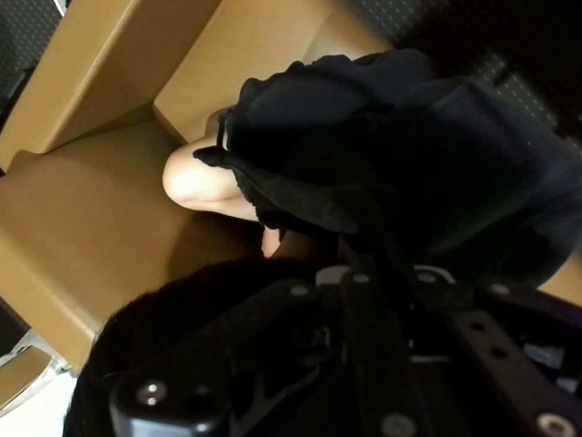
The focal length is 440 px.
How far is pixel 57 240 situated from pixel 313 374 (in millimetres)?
830

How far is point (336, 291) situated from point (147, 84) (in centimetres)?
97.6

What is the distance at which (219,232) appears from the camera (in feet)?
3.351

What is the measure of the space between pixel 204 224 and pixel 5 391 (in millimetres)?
522

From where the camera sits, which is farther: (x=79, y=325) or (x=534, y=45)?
(x=534, y=45)

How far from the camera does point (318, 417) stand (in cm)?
8.1

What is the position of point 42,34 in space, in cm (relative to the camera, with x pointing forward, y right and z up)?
(155.8, -86.9, 64.2)

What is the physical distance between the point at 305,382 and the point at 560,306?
0.069m

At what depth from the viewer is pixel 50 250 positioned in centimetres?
81.5

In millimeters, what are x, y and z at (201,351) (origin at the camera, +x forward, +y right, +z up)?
(96, -19, -29)

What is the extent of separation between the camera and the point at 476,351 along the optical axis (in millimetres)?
90

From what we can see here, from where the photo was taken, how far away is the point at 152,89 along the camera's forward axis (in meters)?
1.025

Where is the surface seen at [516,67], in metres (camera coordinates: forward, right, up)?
(1.207, 0.610, 0.410)

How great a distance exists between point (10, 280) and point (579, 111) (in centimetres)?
140.8

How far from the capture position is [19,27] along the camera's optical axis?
1.578 m

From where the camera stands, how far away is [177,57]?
0.986 m

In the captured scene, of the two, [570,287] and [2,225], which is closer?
[2,225]

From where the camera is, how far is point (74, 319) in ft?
2.669

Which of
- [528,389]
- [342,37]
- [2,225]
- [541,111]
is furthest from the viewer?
[541,111]

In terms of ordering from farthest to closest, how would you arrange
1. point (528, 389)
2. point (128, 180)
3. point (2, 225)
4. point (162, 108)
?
1. point (162, 108)
2. point (128, 180)
3. point (2, 225)
4. point (528, 389)

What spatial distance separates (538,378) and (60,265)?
0.871 m

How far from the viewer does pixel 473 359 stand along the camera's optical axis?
88mm

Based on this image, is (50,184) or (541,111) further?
(541,111)
